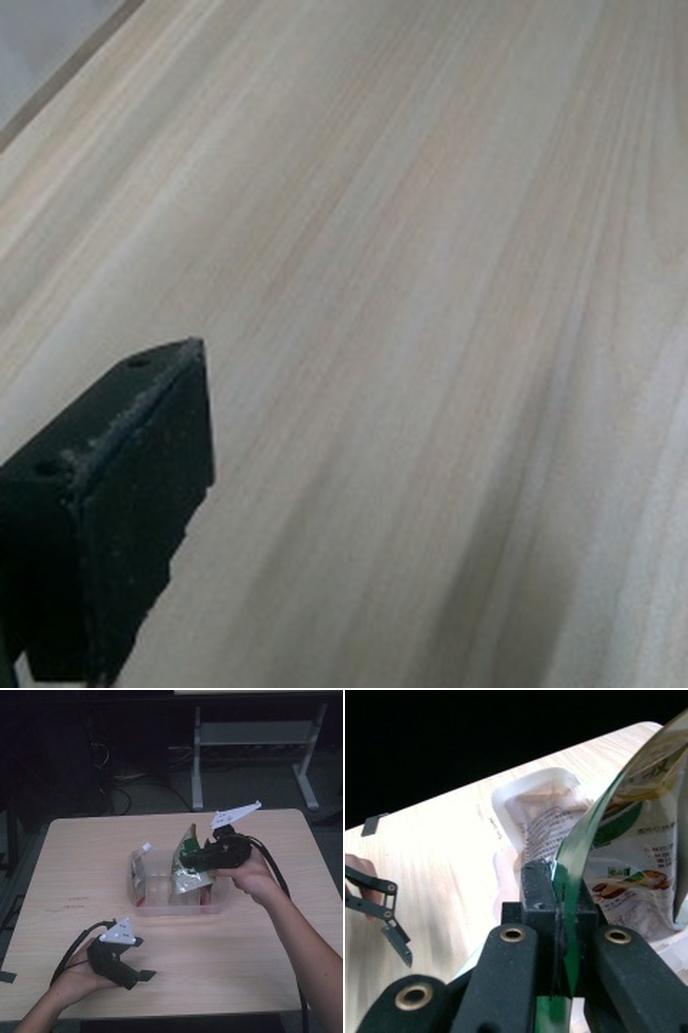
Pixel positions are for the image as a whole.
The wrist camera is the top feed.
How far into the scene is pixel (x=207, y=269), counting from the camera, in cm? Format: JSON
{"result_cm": 15.6}

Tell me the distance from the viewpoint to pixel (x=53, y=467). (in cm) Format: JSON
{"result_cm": 6.7}

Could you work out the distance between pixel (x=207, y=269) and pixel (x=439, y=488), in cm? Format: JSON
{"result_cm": 7.1}

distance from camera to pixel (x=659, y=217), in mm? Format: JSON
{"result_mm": 164}

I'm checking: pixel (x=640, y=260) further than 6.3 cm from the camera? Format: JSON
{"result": true}

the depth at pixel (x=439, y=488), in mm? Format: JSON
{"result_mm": 134}

